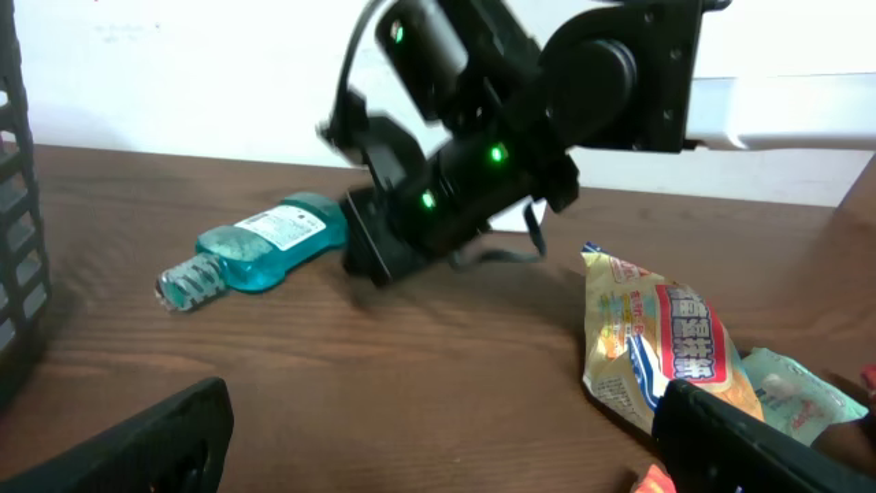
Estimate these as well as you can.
measured fingertip distance to the bottle ... 0.300 metres
fingertips to the snack bag seen at (649, 356) along approach axis ... 0.152 metres
sideways move to the snack bag seen at (649, 356) ... 0.133 metres right
